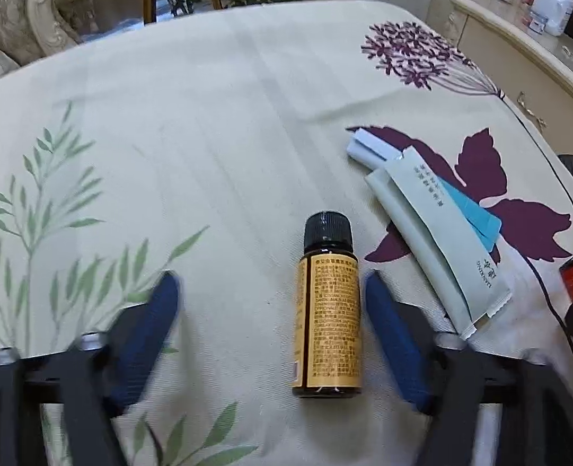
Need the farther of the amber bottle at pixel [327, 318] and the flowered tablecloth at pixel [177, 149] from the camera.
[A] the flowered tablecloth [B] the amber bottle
A
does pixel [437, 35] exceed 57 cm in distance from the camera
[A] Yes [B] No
B
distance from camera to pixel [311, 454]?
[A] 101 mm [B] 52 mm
A
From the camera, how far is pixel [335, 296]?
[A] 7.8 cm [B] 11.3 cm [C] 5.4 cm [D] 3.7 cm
B
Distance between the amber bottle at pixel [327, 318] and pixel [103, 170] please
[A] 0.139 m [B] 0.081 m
A
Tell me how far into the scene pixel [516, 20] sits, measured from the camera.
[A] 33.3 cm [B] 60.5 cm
B
